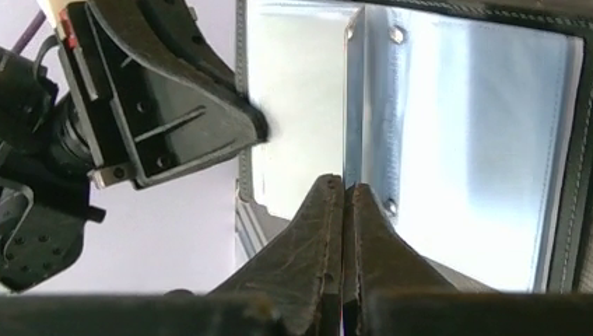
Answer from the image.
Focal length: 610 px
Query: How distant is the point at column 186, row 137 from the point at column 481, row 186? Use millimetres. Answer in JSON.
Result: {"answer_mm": 151}
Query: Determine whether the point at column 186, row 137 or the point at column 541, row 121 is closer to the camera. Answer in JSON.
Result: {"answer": "point at column 541, row 121"}
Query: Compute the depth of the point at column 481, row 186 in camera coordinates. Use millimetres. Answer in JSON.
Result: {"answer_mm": 214}
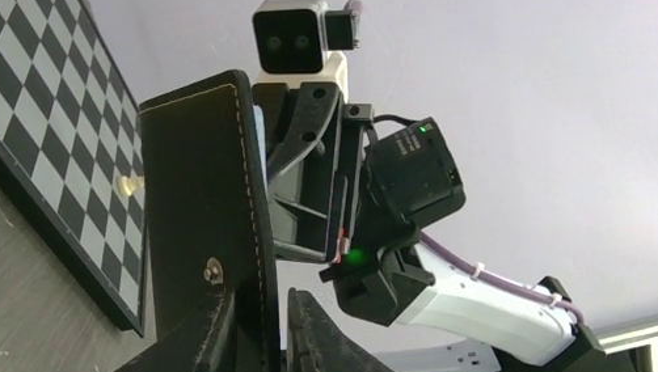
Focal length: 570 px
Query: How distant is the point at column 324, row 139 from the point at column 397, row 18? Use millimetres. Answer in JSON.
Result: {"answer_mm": 483}
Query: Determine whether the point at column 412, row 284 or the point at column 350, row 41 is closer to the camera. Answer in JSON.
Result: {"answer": "point at column 350, row 41"}
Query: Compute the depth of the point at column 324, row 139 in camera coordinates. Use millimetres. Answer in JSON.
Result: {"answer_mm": 321}
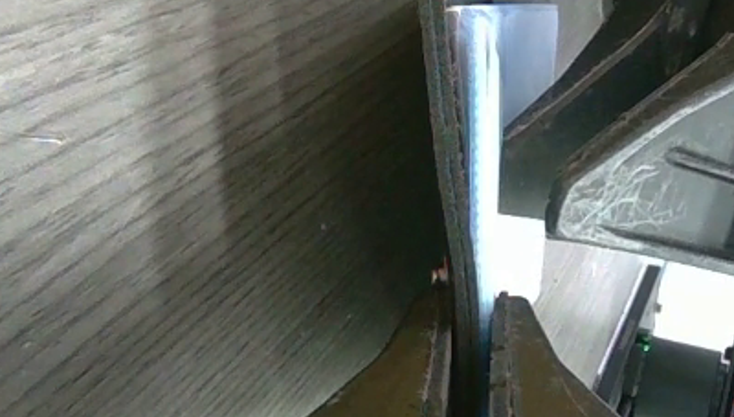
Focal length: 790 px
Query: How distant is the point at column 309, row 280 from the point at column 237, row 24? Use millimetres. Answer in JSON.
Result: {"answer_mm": 53}
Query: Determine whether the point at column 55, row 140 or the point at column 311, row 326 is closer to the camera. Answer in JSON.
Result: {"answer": "point at column 55, row 140"}
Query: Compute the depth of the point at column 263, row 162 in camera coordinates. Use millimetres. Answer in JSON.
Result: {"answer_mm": 136}
